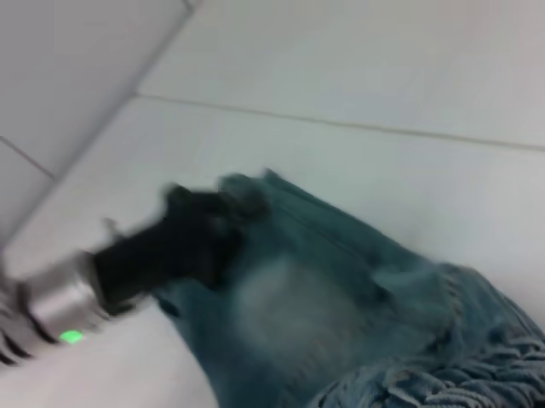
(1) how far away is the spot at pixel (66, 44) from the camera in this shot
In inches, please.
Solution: 32.1 in.
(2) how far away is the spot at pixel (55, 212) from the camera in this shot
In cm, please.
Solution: 78.4 cm.
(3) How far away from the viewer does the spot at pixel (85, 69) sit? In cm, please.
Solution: 84.4 cm.
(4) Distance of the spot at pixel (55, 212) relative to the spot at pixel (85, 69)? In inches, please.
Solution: 9.5 in.
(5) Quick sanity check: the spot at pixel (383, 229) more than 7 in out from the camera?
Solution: Yes.
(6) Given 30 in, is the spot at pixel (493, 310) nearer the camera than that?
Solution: Yes.
